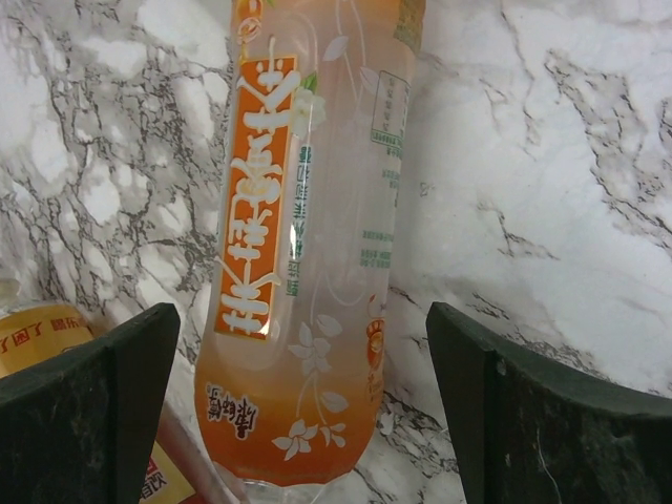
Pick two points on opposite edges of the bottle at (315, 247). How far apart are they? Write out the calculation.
Real size: about 5.3 cm
Endpoints: (220, 237), (390, 255)
Apparent size = sqrt((390 - 220)^2 + (255 - 237)^2) = 171 px
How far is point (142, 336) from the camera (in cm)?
12.0
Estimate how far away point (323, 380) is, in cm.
13.2
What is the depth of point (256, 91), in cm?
13.3
